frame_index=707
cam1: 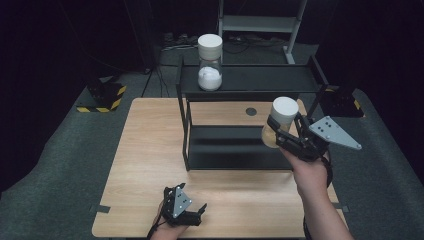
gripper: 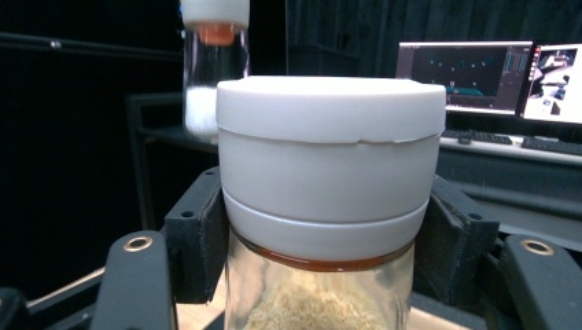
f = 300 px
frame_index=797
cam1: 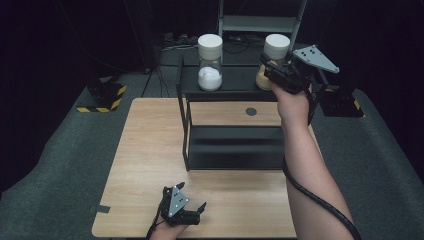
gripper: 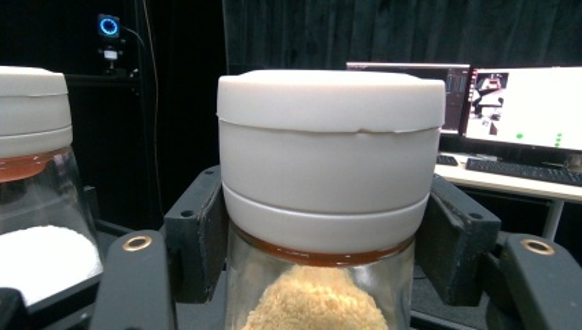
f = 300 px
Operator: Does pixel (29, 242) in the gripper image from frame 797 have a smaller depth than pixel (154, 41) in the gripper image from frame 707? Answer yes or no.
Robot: Yes.
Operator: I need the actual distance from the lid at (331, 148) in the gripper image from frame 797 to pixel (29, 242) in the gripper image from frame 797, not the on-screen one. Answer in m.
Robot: 0.14 m.
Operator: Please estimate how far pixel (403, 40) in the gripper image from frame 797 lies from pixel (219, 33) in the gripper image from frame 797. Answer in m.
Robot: 1.37 m.
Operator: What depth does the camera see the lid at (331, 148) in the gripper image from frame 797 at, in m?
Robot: 0.05 m.
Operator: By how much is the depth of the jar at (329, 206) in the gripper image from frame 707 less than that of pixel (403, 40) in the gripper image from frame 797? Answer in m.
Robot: 1.91 m.
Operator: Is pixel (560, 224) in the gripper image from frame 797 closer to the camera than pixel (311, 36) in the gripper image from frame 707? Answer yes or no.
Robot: Yes.
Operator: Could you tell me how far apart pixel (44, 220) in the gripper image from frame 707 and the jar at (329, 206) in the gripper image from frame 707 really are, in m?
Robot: 1.30 m.
